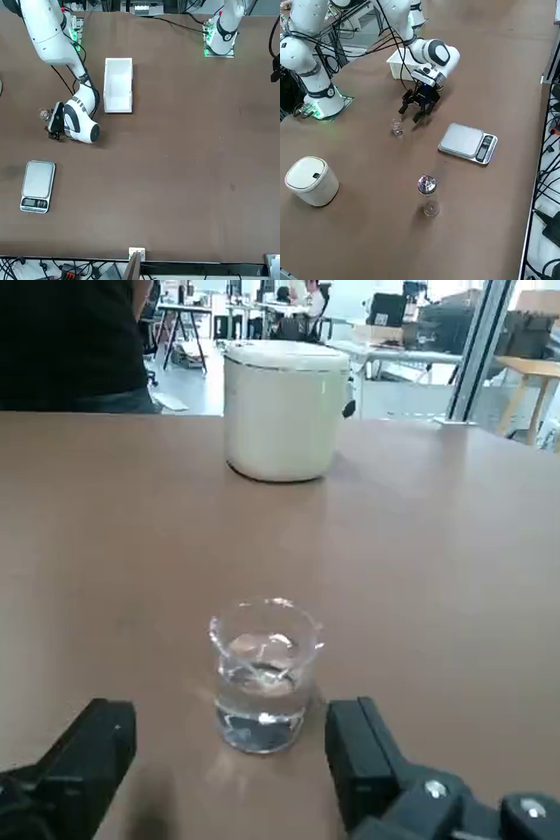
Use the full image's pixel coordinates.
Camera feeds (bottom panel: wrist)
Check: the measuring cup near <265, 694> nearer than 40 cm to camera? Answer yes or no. Yes.
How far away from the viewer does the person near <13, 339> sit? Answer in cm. 64.1 cm.
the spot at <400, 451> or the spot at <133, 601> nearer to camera The spot at <133, 601>.
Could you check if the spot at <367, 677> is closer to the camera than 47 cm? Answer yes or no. Yes.
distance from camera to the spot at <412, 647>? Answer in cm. 29.0 cm.
